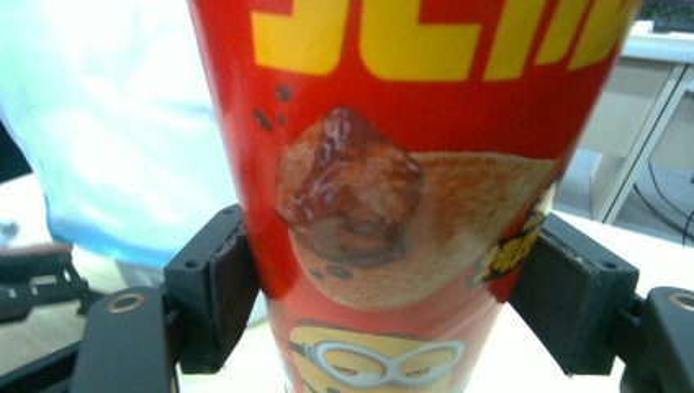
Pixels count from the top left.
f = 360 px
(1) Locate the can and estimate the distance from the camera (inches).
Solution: (393, 164), 1.8 in
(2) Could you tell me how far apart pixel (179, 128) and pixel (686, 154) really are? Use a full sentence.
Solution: A string stretched from pixel (179, 128) to pixel (686, 154) would measure 62.4 in.
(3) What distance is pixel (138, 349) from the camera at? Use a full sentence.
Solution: Relative to the camera, pixel (138, 349) sits at a depth of 2.1 in.
